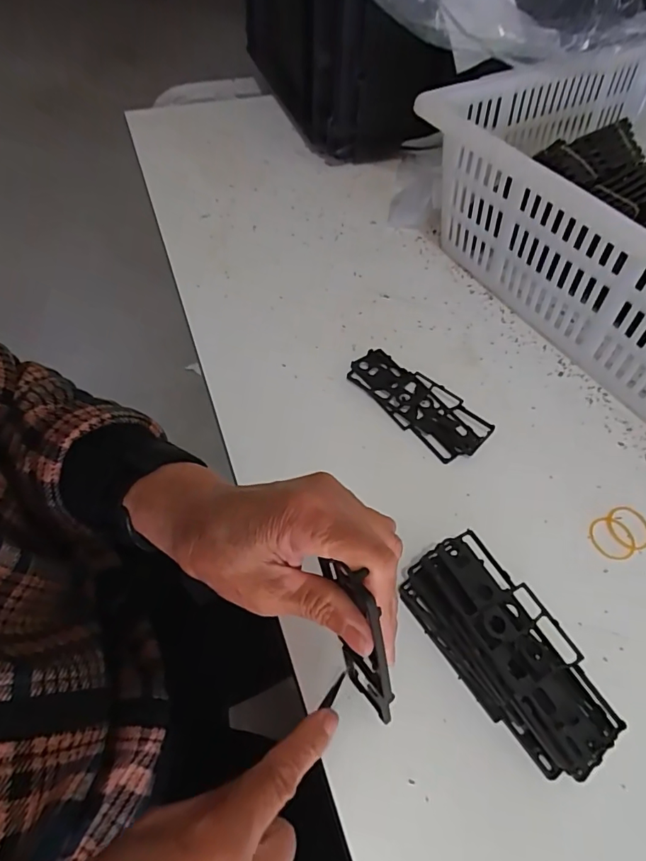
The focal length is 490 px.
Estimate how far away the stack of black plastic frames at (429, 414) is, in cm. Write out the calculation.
Edge pixels: (359, 358), (476, 452)
True size ≈ 12.2 cm
Size in the image = √((476 - 359)² + (452 - 358)²) = 150 px
Depth = focal length · true size / size in the image = 490 · 12.2 / 150 = 39.9 cm
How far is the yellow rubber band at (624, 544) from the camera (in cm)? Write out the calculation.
Edge pixels: (594, 519), (629, 558)
True size ≈ 3.6 cm
Size in the image = √((629 - 594)² + (558 - 519)²) = 52 px
Depth = focal length · true size / size in the image = 490 · 3.6 / 52 = 33.9 cm
